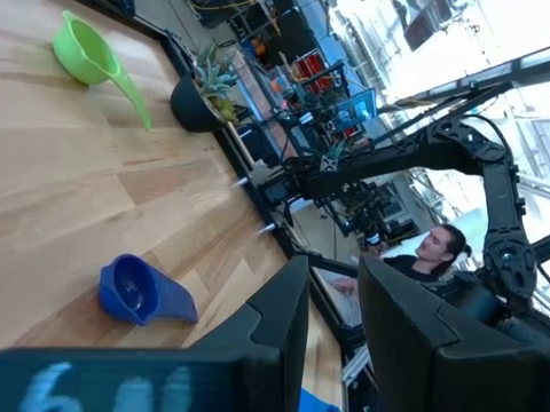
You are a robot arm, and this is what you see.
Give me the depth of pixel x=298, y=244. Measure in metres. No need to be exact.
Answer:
0.82 metres, roughly.
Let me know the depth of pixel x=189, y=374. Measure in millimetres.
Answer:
36 millimetres or so.
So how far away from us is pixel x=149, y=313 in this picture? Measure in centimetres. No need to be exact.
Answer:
It's roughly 30 centimetres from the lens.
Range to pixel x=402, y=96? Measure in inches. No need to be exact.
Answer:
176 inches, roughly.
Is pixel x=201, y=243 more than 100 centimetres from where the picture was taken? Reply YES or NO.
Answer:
NO
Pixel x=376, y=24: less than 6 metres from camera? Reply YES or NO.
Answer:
YES
